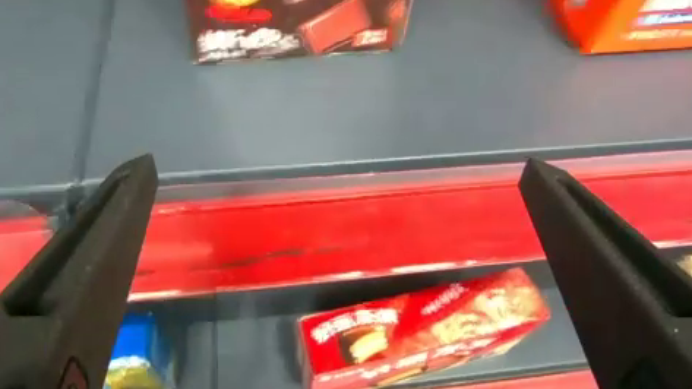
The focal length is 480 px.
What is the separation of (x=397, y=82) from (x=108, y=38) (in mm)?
132

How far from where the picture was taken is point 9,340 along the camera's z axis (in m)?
0.066

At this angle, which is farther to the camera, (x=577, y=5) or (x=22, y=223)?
(x=577, y=5)

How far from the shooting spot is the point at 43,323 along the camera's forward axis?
69 mm

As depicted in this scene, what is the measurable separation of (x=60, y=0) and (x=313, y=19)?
0.131 metres

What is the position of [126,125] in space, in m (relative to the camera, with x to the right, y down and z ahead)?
(-0.088, -0.028, 0.184)

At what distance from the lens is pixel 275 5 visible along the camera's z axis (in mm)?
186

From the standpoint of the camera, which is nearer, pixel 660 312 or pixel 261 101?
pixel 660 312

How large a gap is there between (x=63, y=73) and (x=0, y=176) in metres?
0.055

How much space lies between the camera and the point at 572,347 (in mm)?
587

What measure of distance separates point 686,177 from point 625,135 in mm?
29

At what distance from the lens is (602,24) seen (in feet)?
0.713

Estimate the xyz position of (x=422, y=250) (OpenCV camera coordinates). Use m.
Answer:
(0.031, 0.023, 0.201)

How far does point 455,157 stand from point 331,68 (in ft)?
0.219

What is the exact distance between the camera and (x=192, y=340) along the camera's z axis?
1.781 ft

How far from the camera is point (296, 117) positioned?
7.59 inches

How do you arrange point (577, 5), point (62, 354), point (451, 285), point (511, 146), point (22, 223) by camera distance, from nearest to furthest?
1. point (62, 354)
2. point (22, 223)
3. point (511, 146)
4. point (577, 5)
5. point (451, 285)

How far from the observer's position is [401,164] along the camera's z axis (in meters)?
0.186

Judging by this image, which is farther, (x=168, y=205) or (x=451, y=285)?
(x=451, y=285)

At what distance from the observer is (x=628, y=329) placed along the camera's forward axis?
0.087 metres

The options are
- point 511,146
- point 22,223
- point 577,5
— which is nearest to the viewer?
point 22,223

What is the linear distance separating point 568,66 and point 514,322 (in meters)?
0.321

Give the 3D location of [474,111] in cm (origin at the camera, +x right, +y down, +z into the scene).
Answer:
(5.3, -3.5, 20.3)
